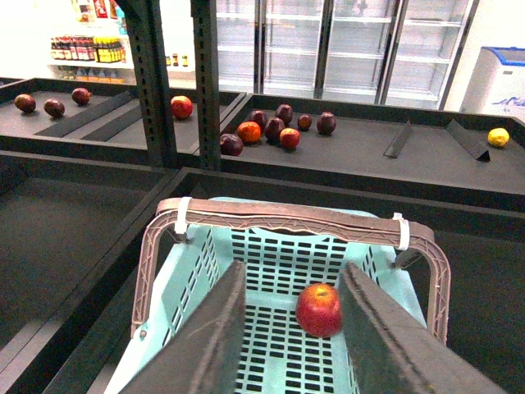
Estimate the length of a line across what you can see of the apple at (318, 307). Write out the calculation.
Real span ≈ 8.5 cm
Edges: (318, 282), (318, 337)
Span in the image = 337 - 282 = 55 px
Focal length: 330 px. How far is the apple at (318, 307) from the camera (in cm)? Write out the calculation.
Distance = focal length * real span / span in the image = 330 * 8.5 / 55 = 51.0 cm
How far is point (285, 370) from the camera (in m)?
0.485
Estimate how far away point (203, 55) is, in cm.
74.0
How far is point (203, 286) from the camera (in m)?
0.490
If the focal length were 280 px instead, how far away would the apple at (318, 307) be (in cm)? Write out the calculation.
Distance = focal length * real span / span in the image = 280 * 8.5 / 55 = 43.3 cm
